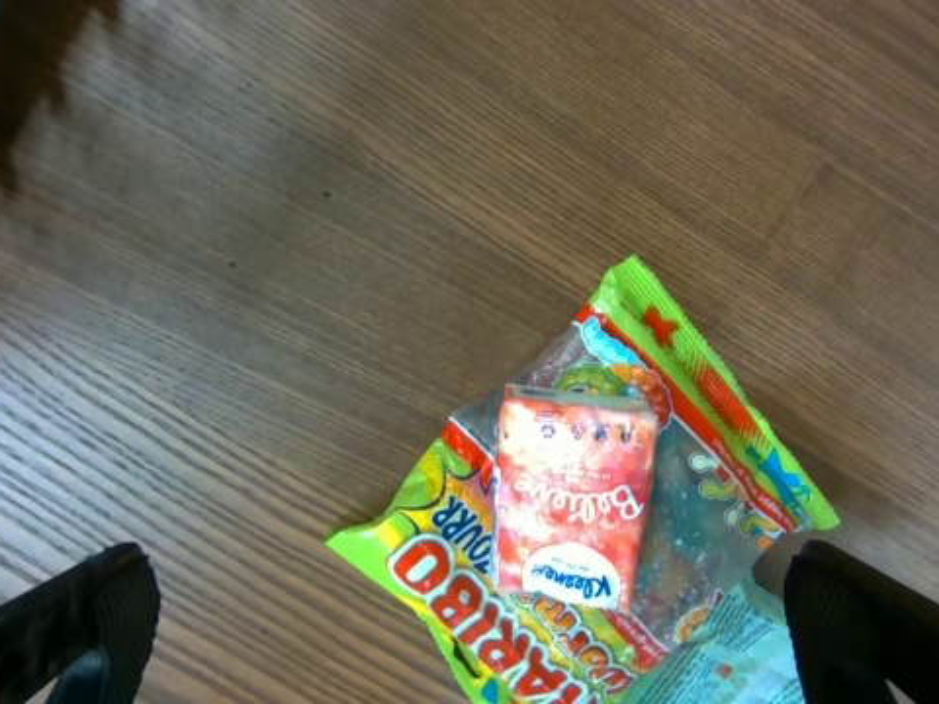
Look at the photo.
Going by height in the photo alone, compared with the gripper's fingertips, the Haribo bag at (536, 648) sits lower.
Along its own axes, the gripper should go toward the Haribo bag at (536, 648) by 2.5 cm to the right and 14.1 cm down.
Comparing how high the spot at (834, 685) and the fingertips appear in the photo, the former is lower.
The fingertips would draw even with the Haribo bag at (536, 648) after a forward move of 10.2 cm.
